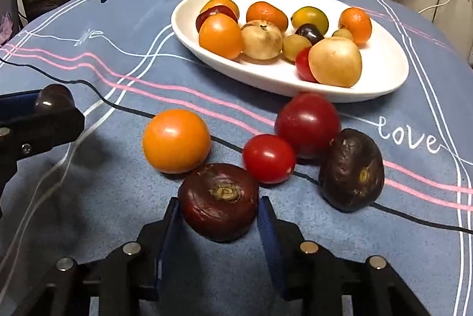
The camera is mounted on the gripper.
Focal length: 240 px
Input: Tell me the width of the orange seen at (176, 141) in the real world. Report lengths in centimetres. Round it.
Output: Close to 4 centimetres.
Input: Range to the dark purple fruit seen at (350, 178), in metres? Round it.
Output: Roughly 0.11 metres from the viewpoint.
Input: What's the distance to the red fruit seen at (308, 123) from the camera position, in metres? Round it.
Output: Roughly 0.13 metres.
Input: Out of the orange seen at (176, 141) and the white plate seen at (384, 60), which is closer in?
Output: The orange, it seems.
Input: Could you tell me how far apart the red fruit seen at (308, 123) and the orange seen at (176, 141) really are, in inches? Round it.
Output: I get 3 inches.
